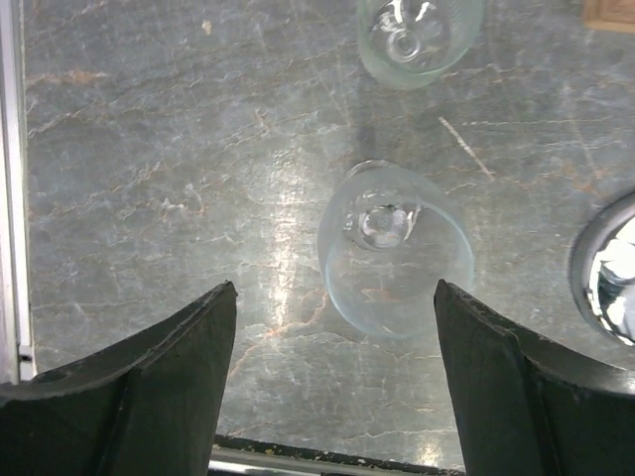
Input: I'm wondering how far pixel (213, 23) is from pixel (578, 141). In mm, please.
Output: 310
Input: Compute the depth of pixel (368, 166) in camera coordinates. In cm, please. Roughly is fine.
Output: 36
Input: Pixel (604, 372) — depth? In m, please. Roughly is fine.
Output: 0.07
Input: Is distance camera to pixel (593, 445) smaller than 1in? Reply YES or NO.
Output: NO
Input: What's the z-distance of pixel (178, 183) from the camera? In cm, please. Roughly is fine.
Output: 38
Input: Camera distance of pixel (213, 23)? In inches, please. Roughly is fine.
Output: 14
